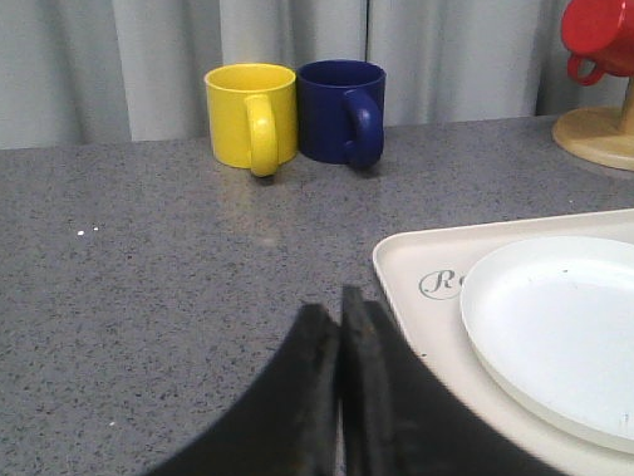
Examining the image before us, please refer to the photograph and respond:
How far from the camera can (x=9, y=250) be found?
1.601ft

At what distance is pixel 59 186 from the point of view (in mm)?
577

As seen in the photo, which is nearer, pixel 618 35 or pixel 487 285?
pixel 487 285

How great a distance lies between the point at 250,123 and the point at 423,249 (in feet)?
0.64

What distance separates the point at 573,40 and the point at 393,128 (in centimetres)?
21.2

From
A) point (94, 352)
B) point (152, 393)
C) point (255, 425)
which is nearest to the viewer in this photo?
point (255, 425)

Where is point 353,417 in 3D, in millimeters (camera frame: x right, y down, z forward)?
(6, 29, 101)

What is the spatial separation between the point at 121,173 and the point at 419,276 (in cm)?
31.7

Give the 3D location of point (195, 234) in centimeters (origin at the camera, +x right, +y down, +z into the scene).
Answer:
(-9.8, -0.3, 50.2)

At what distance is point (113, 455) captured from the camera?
324mm

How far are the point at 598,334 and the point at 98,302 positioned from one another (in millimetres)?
328

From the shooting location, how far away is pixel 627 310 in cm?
40.4

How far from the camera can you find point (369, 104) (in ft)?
1.81

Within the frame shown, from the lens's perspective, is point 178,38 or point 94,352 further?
point 178,38

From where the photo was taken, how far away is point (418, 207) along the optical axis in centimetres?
53.1

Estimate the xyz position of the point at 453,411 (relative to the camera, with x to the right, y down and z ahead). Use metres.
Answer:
(0.017, 0.022, 0.079)

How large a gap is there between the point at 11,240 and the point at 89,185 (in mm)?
99

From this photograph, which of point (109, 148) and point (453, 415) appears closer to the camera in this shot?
point (453, 415)

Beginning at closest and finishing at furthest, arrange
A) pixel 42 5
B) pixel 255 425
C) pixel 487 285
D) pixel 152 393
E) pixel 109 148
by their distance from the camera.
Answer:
1. pixel 255 425
2. pixel 152 393
3. pixel 487 285
4. pixel 42 5
5. pixel 109 148

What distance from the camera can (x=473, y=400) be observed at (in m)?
0.35

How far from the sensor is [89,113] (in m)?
0.67

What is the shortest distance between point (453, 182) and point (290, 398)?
509 millimetres

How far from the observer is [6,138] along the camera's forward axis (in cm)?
64.6
